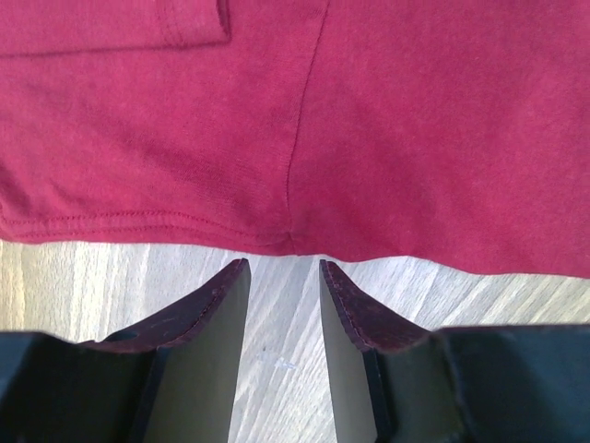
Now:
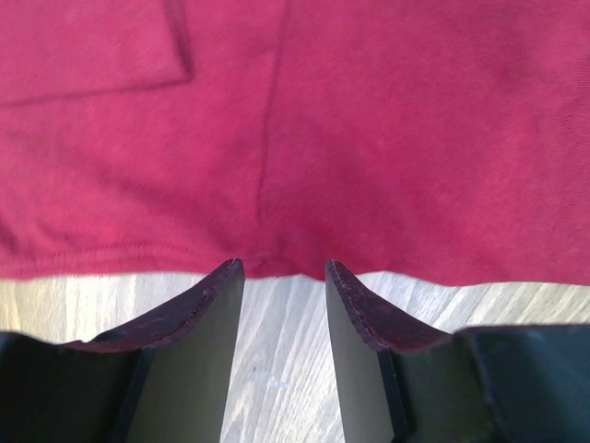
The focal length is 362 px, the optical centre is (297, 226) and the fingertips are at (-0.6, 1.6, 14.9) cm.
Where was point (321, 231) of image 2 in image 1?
[349, 210]
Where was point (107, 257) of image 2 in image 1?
[122, 224]
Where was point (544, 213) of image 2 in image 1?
[578, 206]
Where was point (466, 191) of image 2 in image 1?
[502, 178]
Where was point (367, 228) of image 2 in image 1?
[396, 210]
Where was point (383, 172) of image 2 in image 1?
[420, 152]
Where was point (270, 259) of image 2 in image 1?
[294, 236]
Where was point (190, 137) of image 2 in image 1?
[222, 103]
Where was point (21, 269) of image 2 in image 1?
[32, 232]
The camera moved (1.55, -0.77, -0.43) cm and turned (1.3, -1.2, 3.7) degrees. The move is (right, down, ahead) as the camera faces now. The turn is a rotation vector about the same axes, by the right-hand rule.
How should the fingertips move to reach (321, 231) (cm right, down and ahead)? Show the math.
Match in image 1: (349, 210)
Lens distortion: small
Without the rotation = (349, 210) rotated by (-1.3, 1.2, -3.7) degrees = (356, 215)
Disparity in x = 356 - 321 = 35 px
Pixels from centre = 356 - 297 = 59 px
Depth = (focal length × move right - pixels from centre × move ahead) / disparity = (362 × 1.55 - 59 × (-0.43)) / 35 = (561.1 - (-25.37)) / 35 = 586.47 / 35 = 16.8 cm
Right of the camera = (x - centre x) × depth / focal length = (321 - 297) × 16.8 / 362 = 1.1 cm
Down from the camera = (y - centre y) × depth / focal length = (231 - 226) × 16.8 / 362 = 0.2 cm
Offset = (right, down, depth) - fingertips = (1.1, 0.2, 16.8) - (-0.6, 1.6, 14.9) = (1.7, -1.4, 1.9) cm
Between the fingers? no
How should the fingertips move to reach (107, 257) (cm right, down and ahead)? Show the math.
Match in image 1: (122, 224)
Lens distortion: small
Without the rotation = (122, 224) rotated by (-1.3, 1.2, -3.7) degrees = (132, 243)
Disparity in x = 132 - 107 = 25 px
Pixels from centre = 132 - 297 = -165 px
Depth = (focal length × move right - pixels from centre × move ahead) / disparity = (362 × 1.55 - (-165) × (-0.43)) / 25 = (561.1 - 70.95) / 25 = 490.15 / 25 = 19.6 cm
Right of the camera = (x - centre x) × depth / focal length = (107 - 297) × 19.6 / 362 = -10.3 cm
Down from the camera = (y - centre y) × depth / focal length = (257 - 226) × 19.6 / 362 = 1.7 cm
Offset = (right, down, depth) - fingertips = (-10.3, 1.7, 19.6) - (-0.6, 1.6, 14.9) = (-9.7, 0.1, 4.7) cm
Between the fingers? no
